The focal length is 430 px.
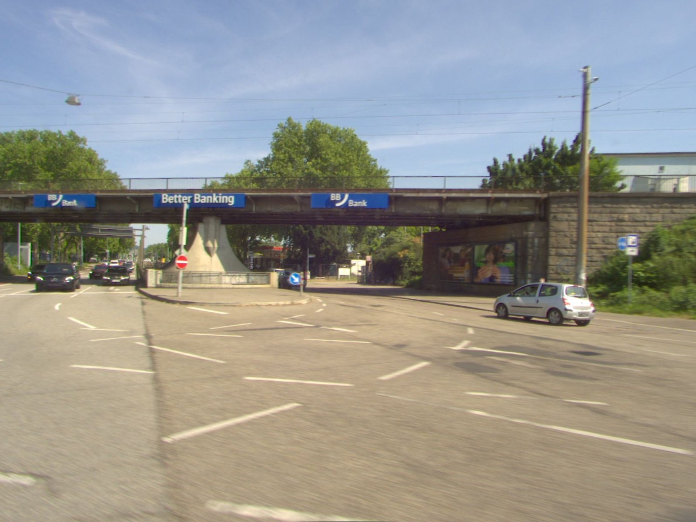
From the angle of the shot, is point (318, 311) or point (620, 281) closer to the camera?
point (318, 311)

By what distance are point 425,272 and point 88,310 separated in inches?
1023

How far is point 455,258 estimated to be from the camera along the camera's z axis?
3213 cm

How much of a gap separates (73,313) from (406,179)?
64.8 ft

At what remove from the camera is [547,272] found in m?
25.9

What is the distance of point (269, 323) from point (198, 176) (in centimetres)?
2054

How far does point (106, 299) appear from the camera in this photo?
61.4 feet

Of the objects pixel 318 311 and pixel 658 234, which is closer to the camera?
pixel 318 311

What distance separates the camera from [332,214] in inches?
1281

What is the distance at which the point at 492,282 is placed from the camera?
1129 inches

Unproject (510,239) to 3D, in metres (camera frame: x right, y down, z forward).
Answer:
(10.41, -1.31, 27.55)

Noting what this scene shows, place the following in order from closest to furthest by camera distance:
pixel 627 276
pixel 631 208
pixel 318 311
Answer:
pixel 318 311 < pixel 627 276 < pixel 631 208

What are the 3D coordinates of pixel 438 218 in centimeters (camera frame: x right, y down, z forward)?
(660, -295, 3127)

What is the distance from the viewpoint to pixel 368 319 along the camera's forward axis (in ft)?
44.5

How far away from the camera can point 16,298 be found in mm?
18420

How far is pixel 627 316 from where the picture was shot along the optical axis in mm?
18470

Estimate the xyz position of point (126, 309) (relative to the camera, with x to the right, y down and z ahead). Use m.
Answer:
(-7.78, 1.66, 14.87)

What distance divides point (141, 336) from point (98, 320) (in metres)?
3.38

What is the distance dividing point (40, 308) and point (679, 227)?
99.5ft

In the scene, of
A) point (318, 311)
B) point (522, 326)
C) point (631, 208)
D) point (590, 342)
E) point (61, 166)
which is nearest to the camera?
point (590, 342)

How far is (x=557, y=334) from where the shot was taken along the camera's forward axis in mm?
11879

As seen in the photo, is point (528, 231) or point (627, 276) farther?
point (528, 231)

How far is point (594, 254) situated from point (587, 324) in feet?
39.9
